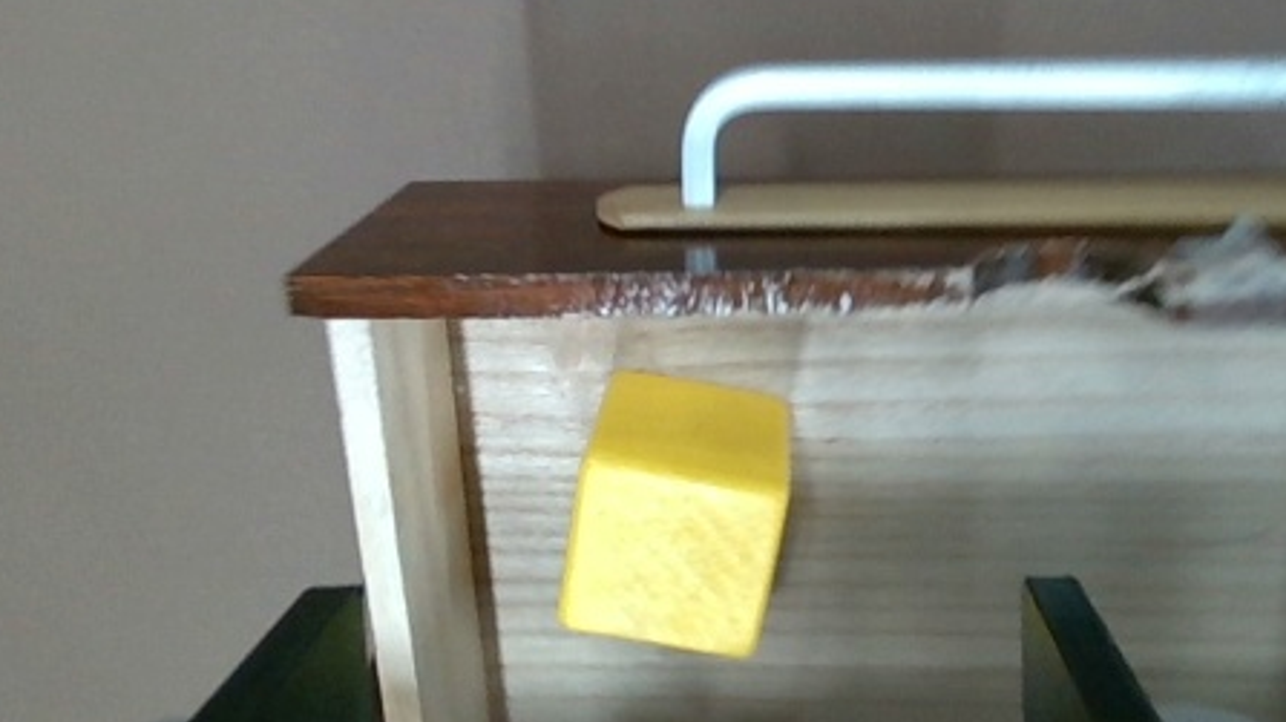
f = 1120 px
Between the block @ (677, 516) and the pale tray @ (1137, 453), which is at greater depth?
The pale tray.
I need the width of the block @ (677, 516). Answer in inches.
1.9 inches.
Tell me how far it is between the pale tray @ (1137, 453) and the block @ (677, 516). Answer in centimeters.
13.1 centimeters.
